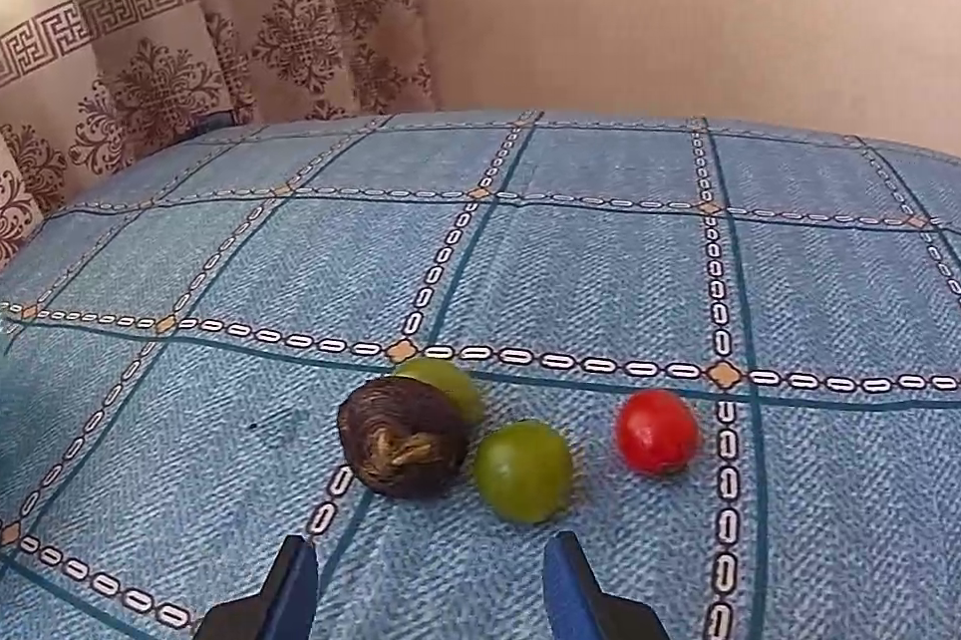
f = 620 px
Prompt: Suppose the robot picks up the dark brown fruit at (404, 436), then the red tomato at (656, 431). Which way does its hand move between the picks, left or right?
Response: Right.

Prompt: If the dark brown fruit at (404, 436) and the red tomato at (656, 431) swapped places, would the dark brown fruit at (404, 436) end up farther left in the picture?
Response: No.

